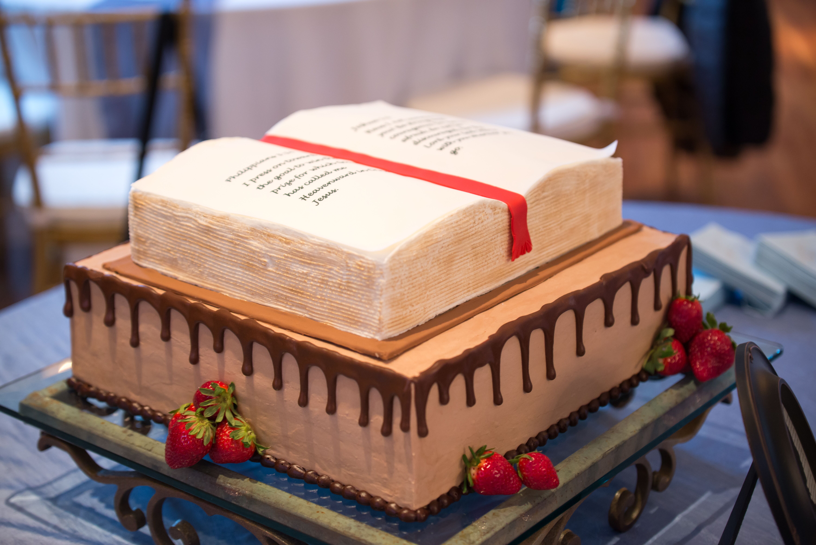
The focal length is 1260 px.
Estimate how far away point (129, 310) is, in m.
0.930
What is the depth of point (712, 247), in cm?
128.0
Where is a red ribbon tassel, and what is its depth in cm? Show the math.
Location: (435, 179)
Edges: (266, 134), (525, 218)
Apparent span = sqrt((525 - 266)^2 + (218 - 134)^2) = 272 px
Actual span ≈ 19.6 cm
Distance = focal length * actual span / apparent span = 1260 * 19.6 / 272 = 90.8 cm
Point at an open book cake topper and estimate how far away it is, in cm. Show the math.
Location: (370, 212)
Edges: (133, 228), (618, 200)
Apparent span = sqrt((618 - 133)^2 + (228 - 200)^2) = 486 px
Actual span ≈ 34.7 cm
Distance = focal length * actual span / apparent span = 1260 * 34.7 / 486 = 90.0 cm
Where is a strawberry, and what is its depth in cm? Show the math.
Location: (711, 350)
Edges: (703, 381), (713, 315)
Apparent span = sqrt((713 - 703)^2 + (381 - 315)^2) = 67 px
Actual span ≈ 5.1 cm
Distance = focal length * actual span / apparent span = 1260 * 5.1 / 67 = 95.9 cm
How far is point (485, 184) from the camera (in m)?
0.902
